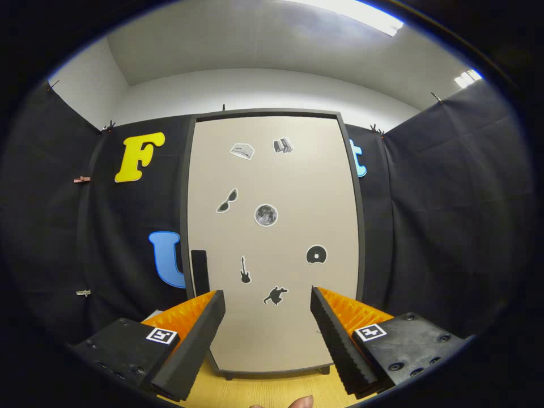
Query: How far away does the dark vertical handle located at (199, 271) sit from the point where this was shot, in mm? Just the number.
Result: 277
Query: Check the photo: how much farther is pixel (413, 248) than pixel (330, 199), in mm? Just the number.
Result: 442
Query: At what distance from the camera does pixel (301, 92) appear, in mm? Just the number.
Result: 1152
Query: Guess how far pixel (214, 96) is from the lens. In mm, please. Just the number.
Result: 1027
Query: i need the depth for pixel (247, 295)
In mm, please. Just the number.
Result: 274
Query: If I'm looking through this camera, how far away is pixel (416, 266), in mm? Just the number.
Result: 715
